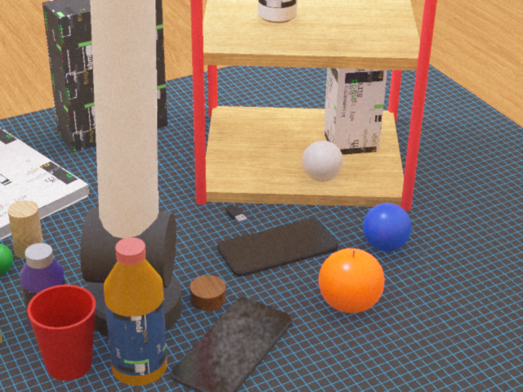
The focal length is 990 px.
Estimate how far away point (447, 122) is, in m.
1.563
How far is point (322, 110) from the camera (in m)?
1.555
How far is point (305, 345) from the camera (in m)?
1.140
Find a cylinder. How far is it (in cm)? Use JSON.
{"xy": [24, 225], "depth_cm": 123.4}
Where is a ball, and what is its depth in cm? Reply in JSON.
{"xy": [386, 227], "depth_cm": 124.8}
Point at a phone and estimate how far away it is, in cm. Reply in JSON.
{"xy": [276, 247], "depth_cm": 127.9}
